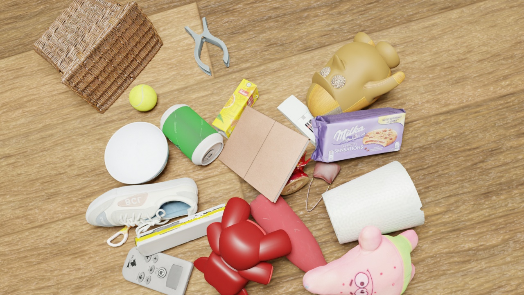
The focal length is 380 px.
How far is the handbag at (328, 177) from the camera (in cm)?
81.9
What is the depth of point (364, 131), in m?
0.766
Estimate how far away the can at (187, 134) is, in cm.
85.8
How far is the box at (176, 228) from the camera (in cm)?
79.2
